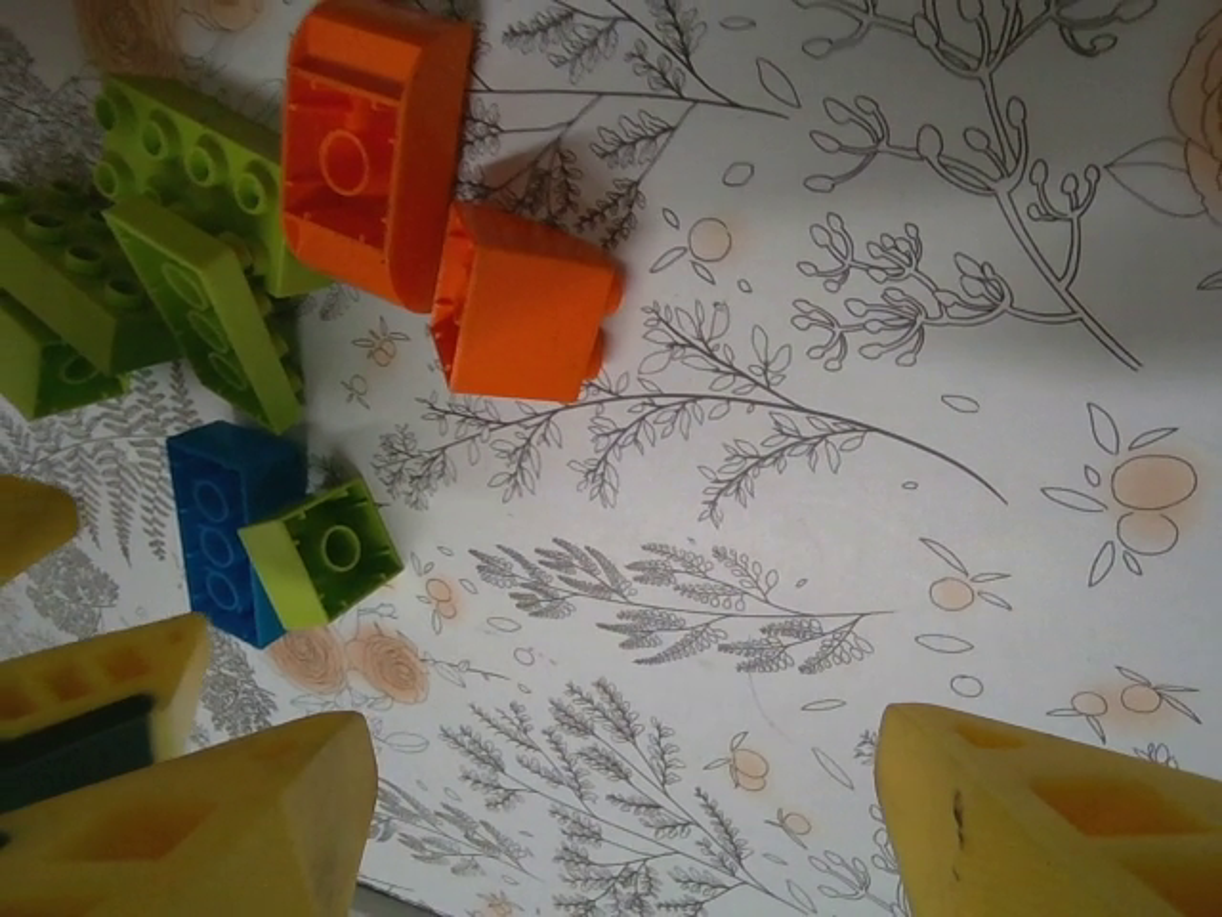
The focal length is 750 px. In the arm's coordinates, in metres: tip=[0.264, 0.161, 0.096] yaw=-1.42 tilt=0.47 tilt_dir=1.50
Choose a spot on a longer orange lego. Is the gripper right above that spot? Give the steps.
Longer orange lego: at (375, 67)
Going straight down, the gripper lands at: (788, 502)
Gap right in the picture: about -0.083 m
Gap up in the picture: about 0.091 m
Picture right, in the arm's axes = (cos(yaw), sin(yaw)) = (cos(-1.42), sin(-1.42)) = (0.150, -0.989)
Picture up, in the arm's axes = (-sin(yaw), cos(yaw)) = (0.989, 0.150)
Move = gap right * picture right + gap up * picture up = -0.083 * (0.150, -0.989) + 0.091 * (0.989, 0.150) = (0.078, 0.096) m
Goal = tip + move = (0.264, 0.161) + (0.078, 0.096) = (0.342, 0.257) m
Length of the move = sqrt(0.078^2 + 0.096^2) = 0.124 m
Lined up (within 0.02 m)? 0.124 >= 0.02, so no
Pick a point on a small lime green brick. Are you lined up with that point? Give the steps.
Small lime green brick: at (48, 377)
Going straight down, the gripper lands at: (788, 502)
Gap right in the picture: about -0.217 m
Gap up in the picture: about 0.017 m
Picture right, in the arm's axes = (cos(yaw), sin(yaw)) = (cos(-1.42), sin(-1.42)) = (0.150, -0.989)
Picture up, in the arm's axes = (-sin(yaw), cos(yaw)) = (0.989, 0.150)
Move = gap right * picture right + gap up * picture up = -0.217 * (0.150, -0.989) + 0.017 * (0.989, 0.150) = (-0.016, 0.217) m
Goal = tip + move = (0.264, 0.161) + (-0.016, 0.217) = (0.248, 0.378) m
Length of the move = sqrt((-0.016)^2 + 0.217^2) = 0.218 m
Lined up (within 0.02 m)? 0.218 >= 0.02, so no
